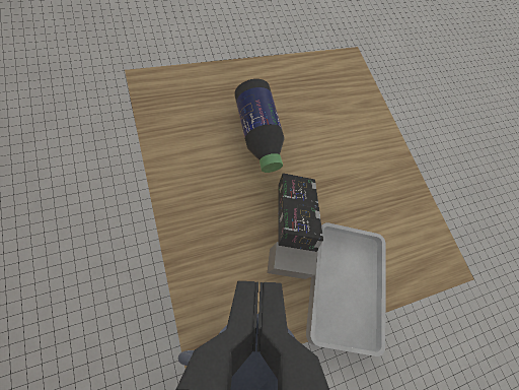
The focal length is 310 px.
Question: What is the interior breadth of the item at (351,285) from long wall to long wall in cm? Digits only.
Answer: 8.4

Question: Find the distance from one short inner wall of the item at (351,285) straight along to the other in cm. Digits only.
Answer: 14.1

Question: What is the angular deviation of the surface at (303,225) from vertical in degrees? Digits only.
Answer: 66

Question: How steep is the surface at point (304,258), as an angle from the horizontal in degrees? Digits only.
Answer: 0

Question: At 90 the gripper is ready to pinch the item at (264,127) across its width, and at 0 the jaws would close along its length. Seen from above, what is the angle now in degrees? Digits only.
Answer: 74

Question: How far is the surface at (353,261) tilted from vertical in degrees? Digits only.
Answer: 90

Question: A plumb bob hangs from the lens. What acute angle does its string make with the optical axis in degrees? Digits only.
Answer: 24

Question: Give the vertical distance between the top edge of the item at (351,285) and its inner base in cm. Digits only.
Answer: 1.3

